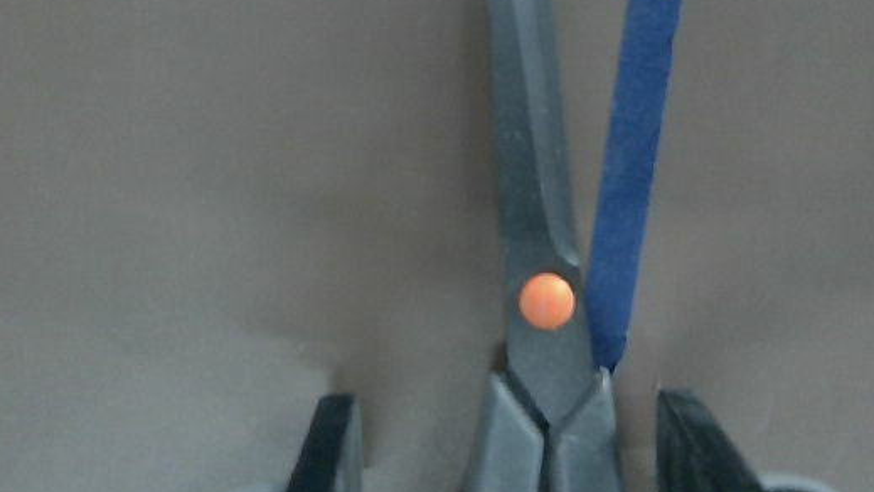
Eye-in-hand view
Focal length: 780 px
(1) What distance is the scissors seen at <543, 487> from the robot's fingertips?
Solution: 1.7 centimeters in a straight line.
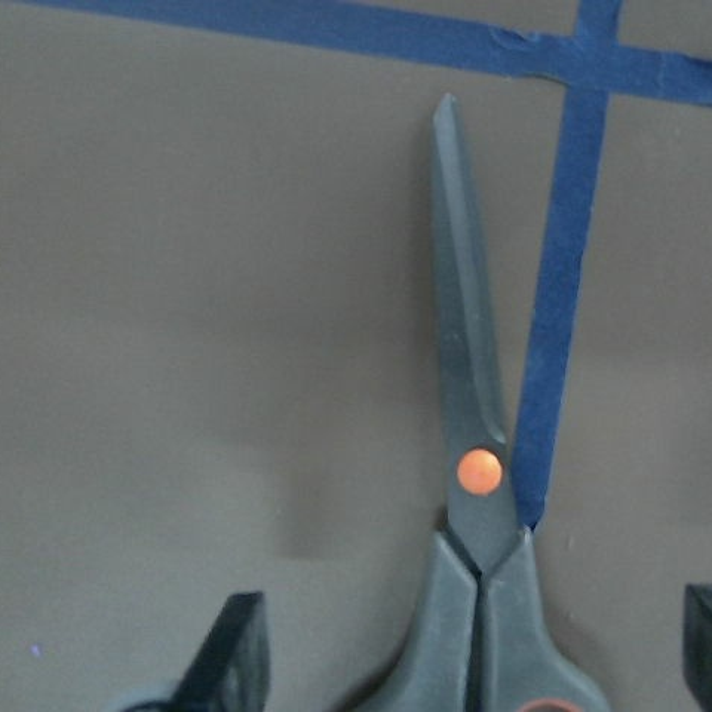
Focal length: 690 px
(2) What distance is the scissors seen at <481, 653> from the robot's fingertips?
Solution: 1.1 centimeters in a straight line.
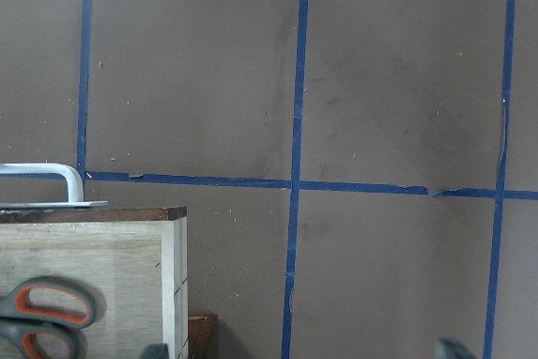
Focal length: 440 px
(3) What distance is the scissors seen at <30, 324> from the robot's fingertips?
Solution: 27.3 centimeters in a straight line.
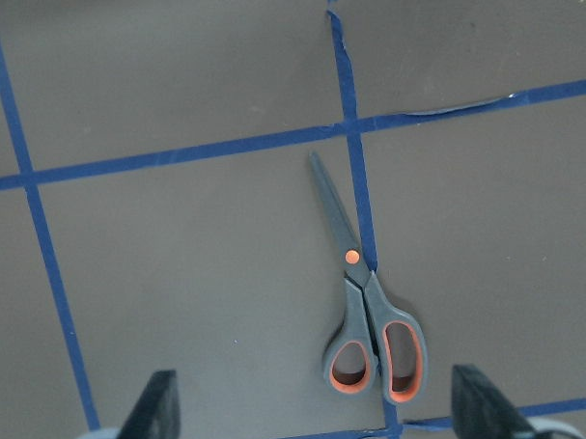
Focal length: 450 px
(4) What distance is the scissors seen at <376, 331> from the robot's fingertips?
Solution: 17.6 centimeters in a straight line.
